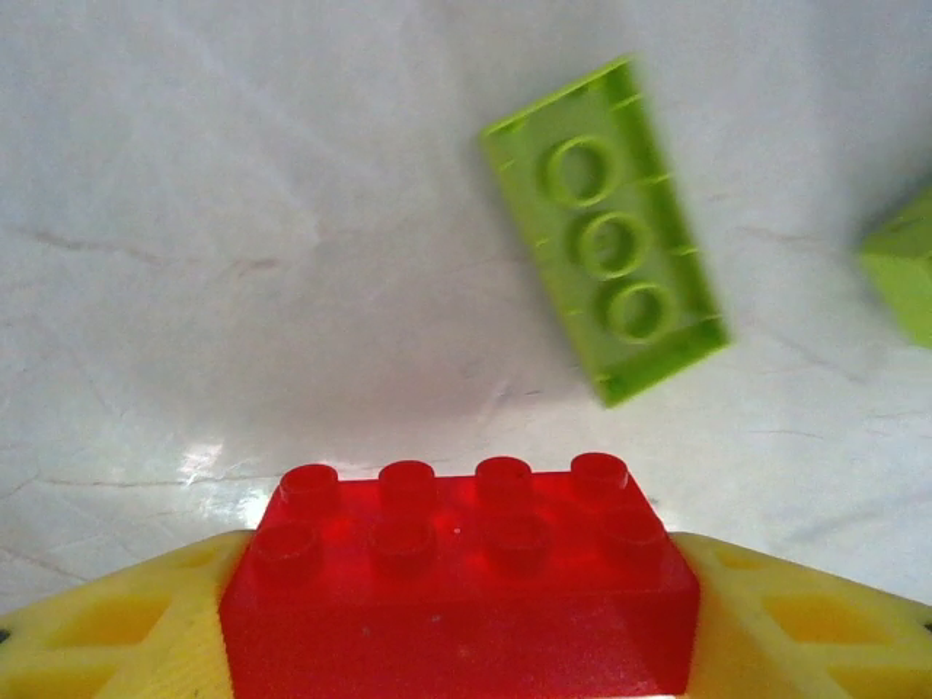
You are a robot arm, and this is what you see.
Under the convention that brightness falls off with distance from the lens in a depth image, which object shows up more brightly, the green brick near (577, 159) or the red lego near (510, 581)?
the red lego

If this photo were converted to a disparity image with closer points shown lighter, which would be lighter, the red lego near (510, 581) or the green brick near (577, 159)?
the red lego

